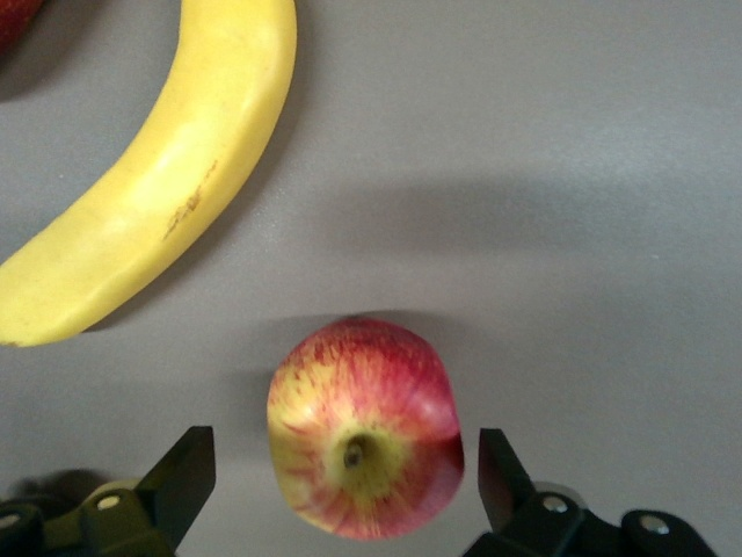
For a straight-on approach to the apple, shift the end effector 0.8 cm to the right and 1.8 cm up.
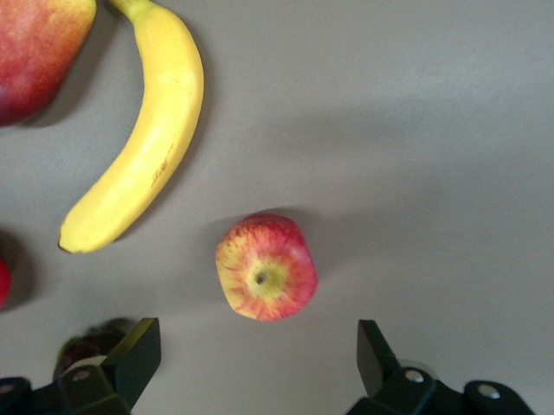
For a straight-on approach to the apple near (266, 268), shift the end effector 0.2 cm to the right and 2.1 cm up.
